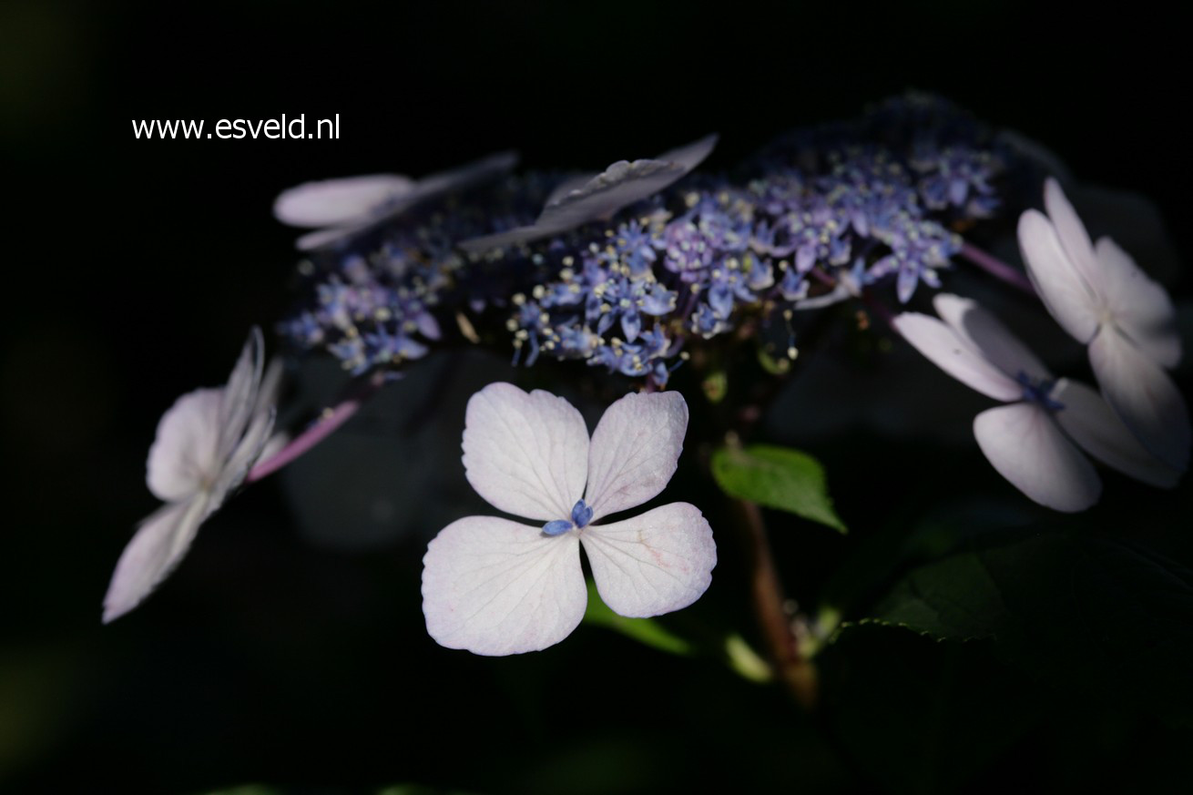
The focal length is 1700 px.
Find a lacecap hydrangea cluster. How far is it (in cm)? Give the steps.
Pixel: (649, 245)
Opposite edges: (285, 322), (1007, 185)
Size in pixels = √((1007 − 285)² + (322 − 185)²) = 735 px
Real size ≈ 9.3 cm
Distance = focal length × real size ÷ size in pixels = 1700 × 9.3 ÷ 735 = 21.5 cm
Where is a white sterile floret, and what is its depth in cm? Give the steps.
Pixel: (568, 510)
Opposite edges: (427, 625), (685, 431)
Size in pixels = √((685 − 427)² + (625 − 431)²) = 323 px
Real size ≈ 3.5 cm
Distance = focal length × real size ÷ size in pixels = 1700 × 3.5 ÷ 323 = 18.4 cm
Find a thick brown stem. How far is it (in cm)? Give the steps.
Pixel: (774, 610)
Opposite edges: (741, 500), (805, 708)
Size in pixels = √((805 − 741)² + (708 − 500)²) = 218 px
Real size ≈ 3.0 cm
Distance = focal length × real size ÷ size in pixels = 1700 × 3.0 ÷ 218 = 23.4 cm
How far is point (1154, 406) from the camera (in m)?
0.210
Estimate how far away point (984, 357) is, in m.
0.210
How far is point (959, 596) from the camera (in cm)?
20.2
